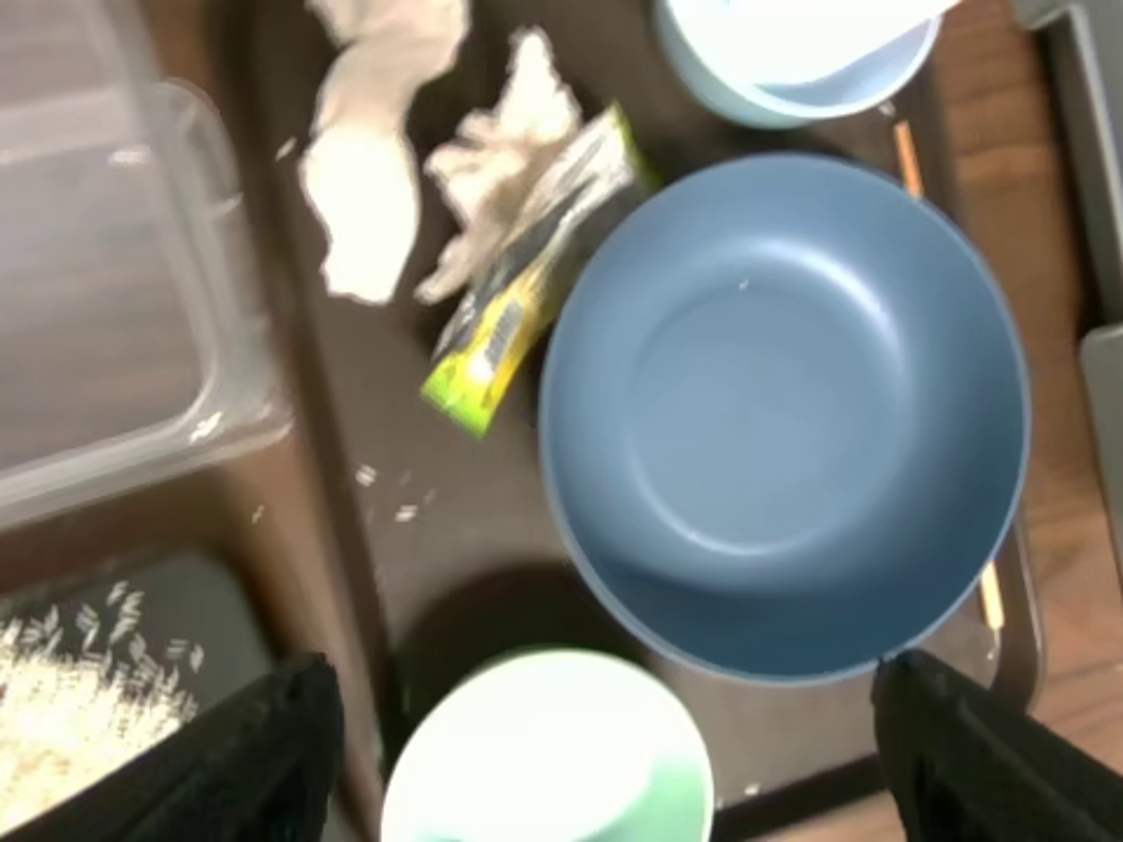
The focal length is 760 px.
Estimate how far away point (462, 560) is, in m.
0.31
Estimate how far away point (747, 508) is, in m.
0.34
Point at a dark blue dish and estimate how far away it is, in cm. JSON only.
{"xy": [789, 389], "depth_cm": 33.6}
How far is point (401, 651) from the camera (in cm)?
30.5
